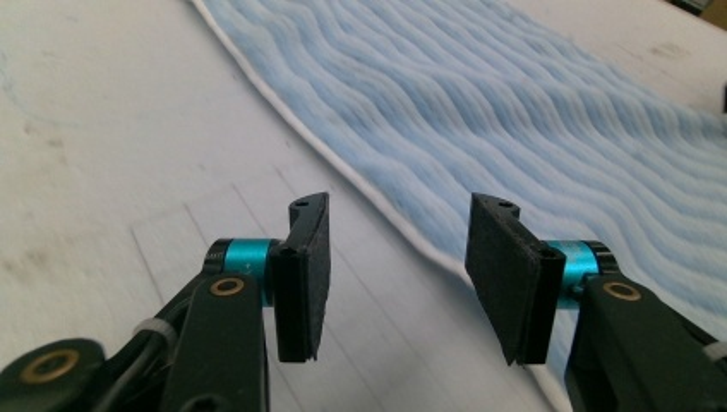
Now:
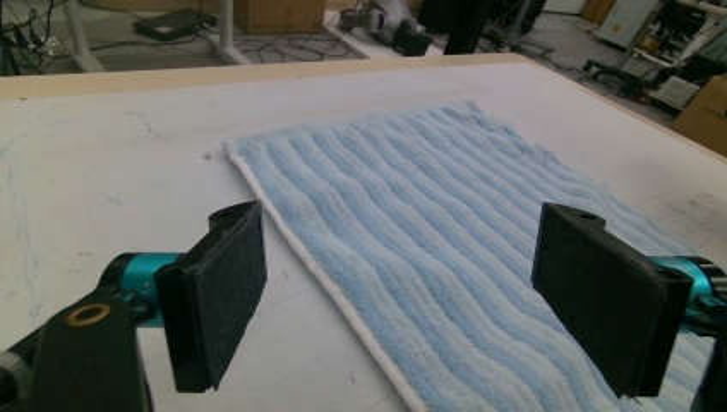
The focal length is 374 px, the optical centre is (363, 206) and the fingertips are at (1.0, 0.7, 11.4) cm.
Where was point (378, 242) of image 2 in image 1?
[324, 71]
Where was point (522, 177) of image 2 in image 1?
[480, 27]
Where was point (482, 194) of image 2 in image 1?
[436, 37]
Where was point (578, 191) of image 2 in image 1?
[539, 41]
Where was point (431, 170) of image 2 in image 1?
[385, 15]
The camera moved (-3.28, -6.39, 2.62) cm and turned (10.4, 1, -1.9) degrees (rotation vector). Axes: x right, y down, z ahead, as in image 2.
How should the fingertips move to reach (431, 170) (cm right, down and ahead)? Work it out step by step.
Same point in image 1: (385, 15)
Lens distortion: small
Corrected for the turn = (385, 15) rotated by (-10.4, -1, 1.9) degrees = (382, 95)
Disparity in y = 95 − 170 = -75 px
Pixels from centre = 95 − 206 = -111 px
Depth = (focal length × move down − pixels from centre × move ahead) / disparity = (374 × (-6.39) − (-111) × 2.62) / (-75) = (-2389.86 − (-290.82)) / (-75) = -2099.04 / (-75) = 28.0 cm
Right of the camera = (x − centre x) × depth / focal length = (431 − 363) × 28.0 / 374 = 5.1 cm
Down from the camera = (y − centre y) × depth / focal length = (170 − 206) × 28.0 / 374 = -2.7 cm
Offset = (right, down, depth) − fingertips = (5.1, -2.7, 28.0) − (1.0, 0.7, 11.4) = (4.1, -3.4, 16.6) cm
Between the fingers? no
